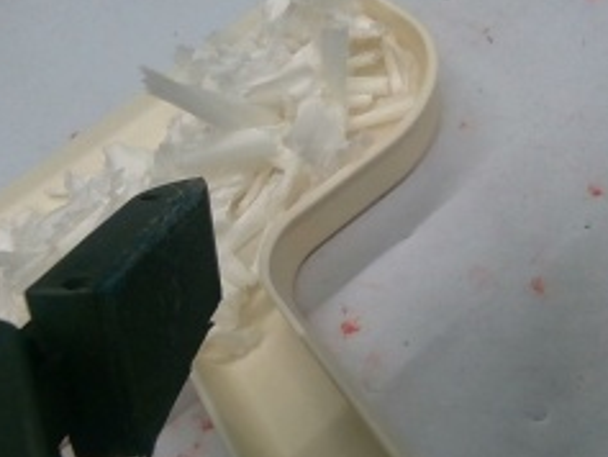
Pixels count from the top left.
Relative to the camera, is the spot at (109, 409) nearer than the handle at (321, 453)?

yes

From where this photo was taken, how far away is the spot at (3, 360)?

0.070 m

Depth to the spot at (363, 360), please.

0.129 m

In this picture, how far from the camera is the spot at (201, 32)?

0.221 m

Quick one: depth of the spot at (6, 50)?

0.264 m

